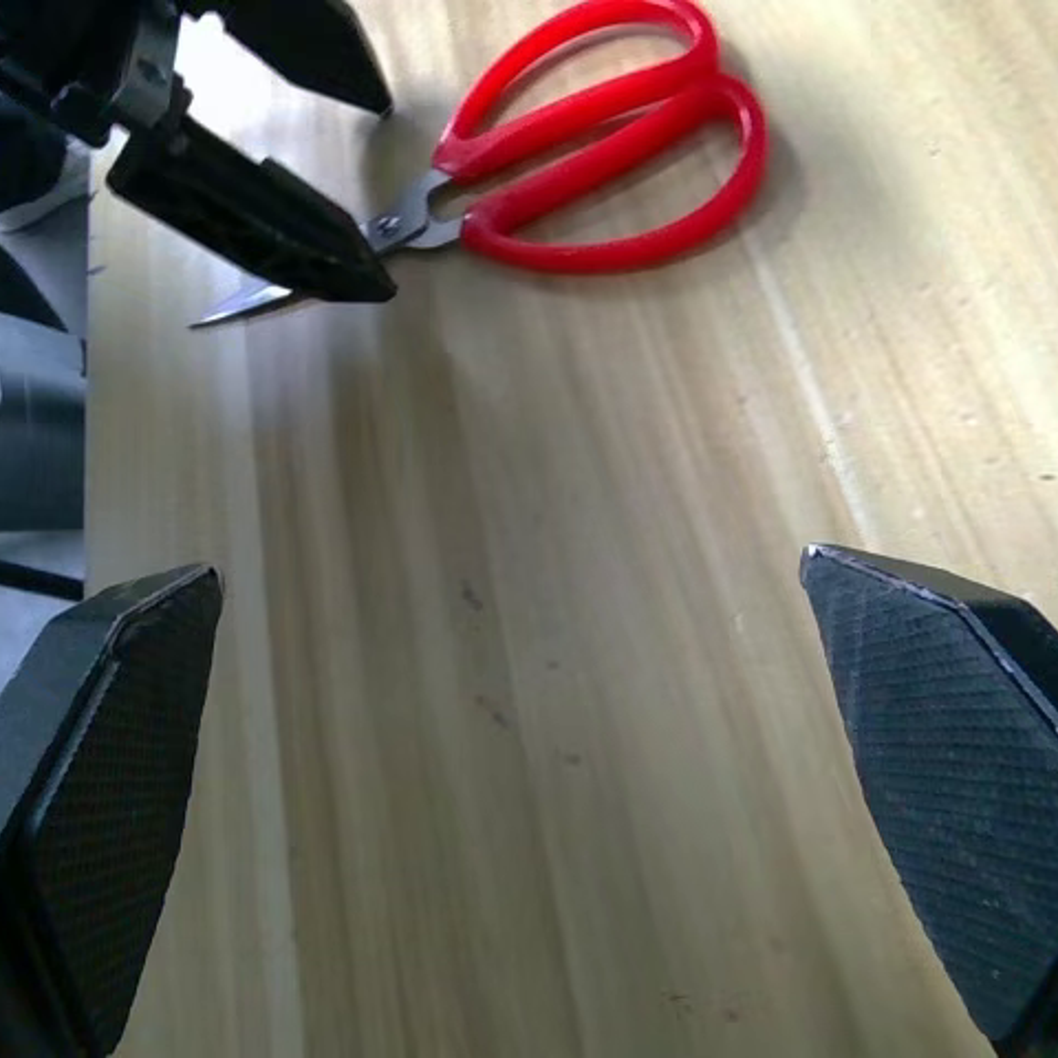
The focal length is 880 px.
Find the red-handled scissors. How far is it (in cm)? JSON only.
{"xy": [684, 93], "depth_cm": 22.3}
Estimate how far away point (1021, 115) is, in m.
0.20
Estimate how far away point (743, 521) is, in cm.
18.3
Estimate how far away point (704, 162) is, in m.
0.22
